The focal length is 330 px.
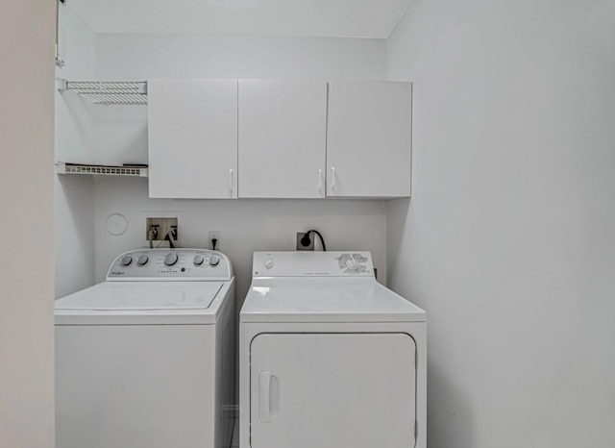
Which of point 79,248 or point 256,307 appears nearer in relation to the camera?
point 256,307

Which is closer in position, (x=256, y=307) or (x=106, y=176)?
(x=256, y=307)

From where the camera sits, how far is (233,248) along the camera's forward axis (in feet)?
7.53

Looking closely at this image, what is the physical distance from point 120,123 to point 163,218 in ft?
2.27

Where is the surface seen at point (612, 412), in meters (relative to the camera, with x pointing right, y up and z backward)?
(0.70, -0.43, -0.76)

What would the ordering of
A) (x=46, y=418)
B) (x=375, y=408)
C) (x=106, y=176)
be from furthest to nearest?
1. (x=106, y=176)
2. (x=375, y=408)
3. (x=46, y=418)

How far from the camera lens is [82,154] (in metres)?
2.08

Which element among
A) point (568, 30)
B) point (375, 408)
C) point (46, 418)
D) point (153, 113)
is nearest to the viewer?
point (46, 418)

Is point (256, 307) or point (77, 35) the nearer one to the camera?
point (256, 307)

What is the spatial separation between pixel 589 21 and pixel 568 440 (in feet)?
3.49

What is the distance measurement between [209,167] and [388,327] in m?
1.29

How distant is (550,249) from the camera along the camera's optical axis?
935 mm

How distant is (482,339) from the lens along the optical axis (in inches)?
48.9

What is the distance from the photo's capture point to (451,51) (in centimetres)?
145

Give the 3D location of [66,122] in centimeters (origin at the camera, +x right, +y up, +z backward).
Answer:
(-140, 59, -194)

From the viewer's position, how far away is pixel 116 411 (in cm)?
131

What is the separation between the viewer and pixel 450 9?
145cm

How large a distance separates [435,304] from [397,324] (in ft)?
1.25

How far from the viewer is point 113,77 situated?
7.29 ft

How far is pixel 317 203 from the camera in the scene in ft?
7.61

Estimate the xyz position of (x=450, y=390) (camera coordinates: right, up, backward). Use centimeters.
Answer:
(63, -74, -148)

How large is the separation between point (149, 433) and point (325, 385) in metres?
0.72

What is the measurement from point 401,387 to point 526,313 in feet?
1.82
